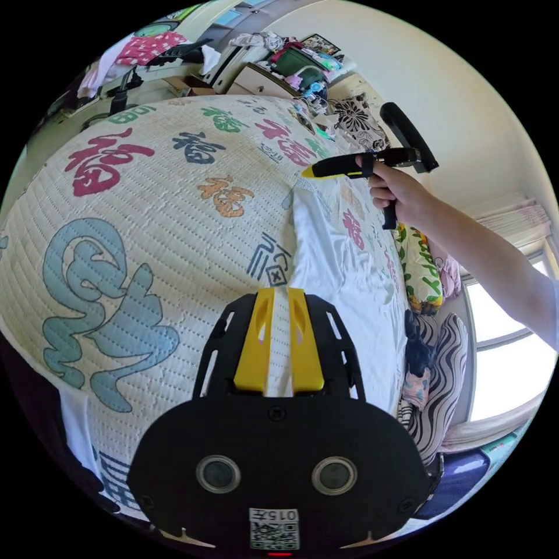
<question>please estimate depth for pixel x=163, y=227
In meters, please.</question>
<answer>0.127 m</answer>
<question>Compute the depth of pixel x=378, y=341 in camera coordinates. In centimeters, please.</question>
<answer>37.9 cm</answer>
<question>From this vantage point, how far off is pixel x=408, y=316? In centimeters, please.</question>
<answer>72.1 cm</answer>
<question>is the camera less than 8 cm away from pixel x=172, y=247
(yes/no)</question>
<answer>no</answer>
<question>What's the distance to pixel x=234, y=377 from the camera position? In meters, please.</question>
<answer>0.063 m</answer>
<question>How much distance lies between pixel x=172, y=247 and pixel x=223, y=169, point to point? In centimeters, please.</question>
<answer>14.0 cm</answer>
